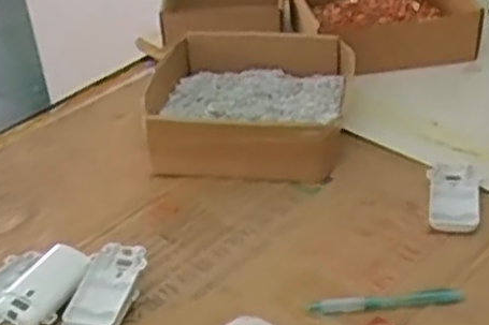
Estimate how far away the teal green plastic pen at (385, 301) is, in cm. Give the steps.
Edges: (307, 309), (462, 293)
Physical size across the line of sight: about 13.4 cm
Apparent size = sqrt((462 - 307)^2 + (309 - 293)^2) = 156 px
Focal length: about 780 px
Depth = focal length * physical size / apparent size = 780 * 13.4 / 156 = 67.0 cm
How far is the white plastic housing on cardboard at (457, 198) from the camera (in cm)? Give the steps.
Edges: (453, 164), (453, 233)
Physical size across the line of sight: about 6.8 cm
Apparent size = 233 - 164 = 69 px
Depth = focal length * physical size / apparent size = 780 * 6.8 / 69 = 76.9 cm
